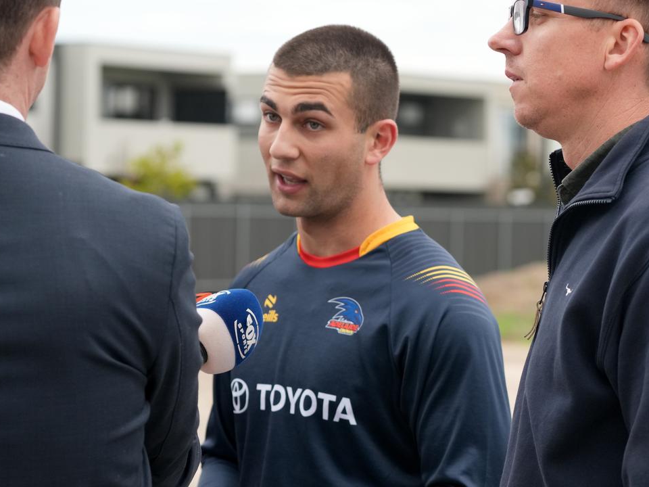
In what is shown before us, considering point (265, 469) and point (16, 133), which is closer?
point (16, 133)

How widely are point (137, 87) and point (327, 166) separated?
32404mm

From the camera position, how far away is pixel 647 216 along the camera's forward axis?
2.06 m

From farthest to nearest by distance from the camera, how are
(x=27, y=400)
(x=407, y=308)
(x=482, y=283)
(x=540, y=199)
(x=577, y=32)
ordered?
(x=540, y=199)
(x=482, y=283)
(x=407, y=308)
(x=577, y=32)
(x=27, y=400)

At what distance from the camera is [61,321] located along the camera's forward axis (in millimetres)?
1882

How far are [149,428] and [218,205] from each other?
26843 millimetres

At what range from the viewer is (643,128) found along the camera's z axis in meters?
2.30

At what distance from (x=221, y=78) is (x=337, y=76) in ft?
105

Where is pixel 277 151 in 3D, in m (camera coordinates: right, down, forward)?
(-0.17, -0.34, 3.62)

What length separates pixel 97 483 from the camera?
1955mm

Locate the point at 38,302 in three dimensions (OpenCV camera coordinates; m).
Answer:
(-0.54, 0.11, 1.87)

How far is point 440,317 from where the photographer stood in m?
3.11

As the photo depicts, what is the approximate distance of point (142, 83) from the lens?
3504 cm

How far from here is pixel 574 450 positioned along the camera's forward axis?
7.06 feet

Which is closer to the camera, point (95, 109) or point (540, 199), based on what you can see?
point (95, 109)

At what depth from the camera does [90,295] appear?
6.26ft

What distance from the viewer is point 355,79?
3.71 meters

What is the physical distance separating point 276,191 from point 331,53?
0.55 metres

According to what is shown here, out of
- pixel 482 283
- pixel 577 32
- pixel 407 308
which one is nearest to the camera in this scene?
pixel 577 32

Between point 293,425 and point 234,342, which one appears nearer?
point 234,342

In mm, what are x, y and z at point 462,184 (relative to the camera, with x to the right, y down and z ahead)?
(5810, -2500, 42265)

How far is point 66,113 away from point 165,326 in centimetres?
3186

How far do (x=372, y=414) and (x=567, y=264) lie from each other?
1050 mm
